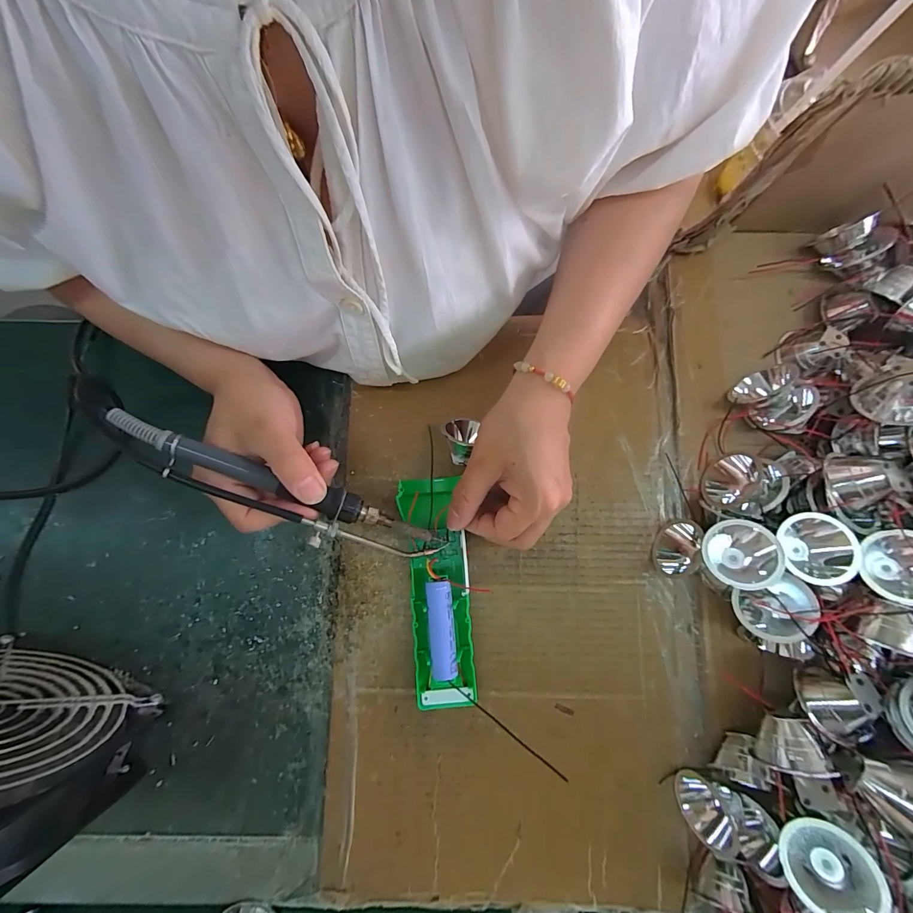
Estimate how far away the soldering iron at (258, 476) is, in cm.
24.2
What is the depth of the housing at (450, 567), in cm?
27.9
